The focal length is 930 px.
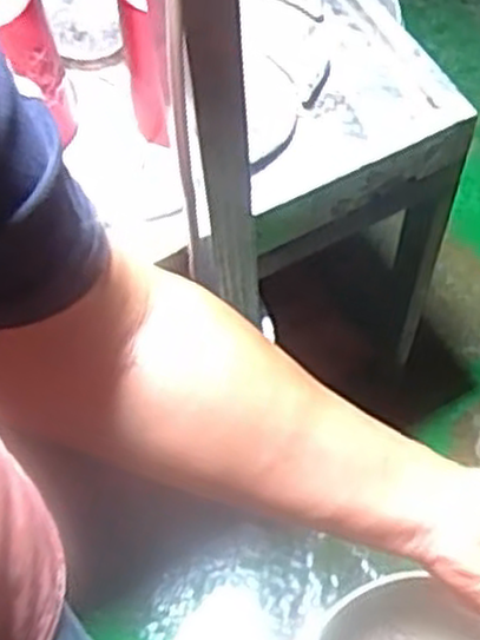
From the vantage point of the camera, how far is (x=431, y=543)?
0.516 metres

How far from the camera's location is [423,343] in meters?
1.517

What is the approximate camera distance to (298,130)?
2.837ft

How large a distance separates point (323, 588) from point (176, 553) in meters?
0.213

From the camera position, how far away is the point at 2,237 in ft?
1.112

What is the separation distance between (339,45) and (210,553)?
0.767 metres

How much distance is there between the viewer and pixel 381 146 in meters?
0.837

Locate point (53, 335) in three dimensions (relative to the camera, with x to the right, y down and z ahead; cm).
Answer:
(-8.2, 0.6, 42.5)

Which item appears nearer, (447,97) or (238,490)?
(238,490)

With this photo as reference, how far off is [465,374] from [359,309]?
20.7cm

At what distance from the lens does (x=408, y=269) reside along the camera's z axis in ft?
5.081

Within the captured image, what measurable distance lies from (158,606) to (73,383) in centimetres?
94.1

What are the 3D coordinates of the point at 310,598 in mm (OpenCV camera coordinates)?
(102, 384, 1351)

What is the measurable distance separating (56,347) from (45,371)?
0.013 meters

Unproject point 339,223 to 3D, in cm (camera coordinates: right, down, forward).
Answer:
(9.4, -9.2, 87.2)

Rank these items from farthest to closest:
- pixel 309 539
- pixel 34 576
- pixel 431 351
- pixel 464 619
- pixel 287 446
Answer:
pixel 431 351, pixel 309 539, pixel 464 619, pixel 34 576, pixel 287 446

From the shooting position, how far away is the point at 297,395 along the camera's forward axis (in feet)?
1.577

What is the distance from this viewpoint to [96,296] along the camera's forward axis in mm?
423

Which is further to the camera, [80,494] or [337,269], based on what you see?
[337,269]

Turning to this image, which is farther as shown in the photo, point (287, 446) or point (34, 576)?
point (34, 576)

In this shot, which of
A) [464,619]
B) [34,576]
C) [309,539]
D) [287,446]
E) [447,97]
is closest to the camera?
[287,446]

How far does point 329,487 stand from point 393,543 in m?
0.055

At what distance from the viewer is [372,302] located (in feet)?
5.120
